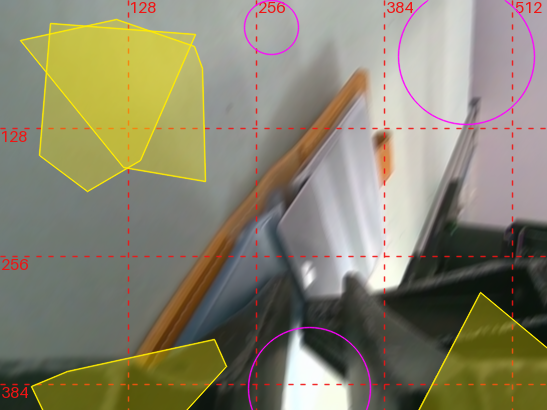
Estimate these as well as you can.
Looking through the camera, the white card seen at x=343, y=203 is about 18.1 cm away.
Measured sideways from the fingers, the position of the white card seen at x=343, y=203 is 1.2 cm right.
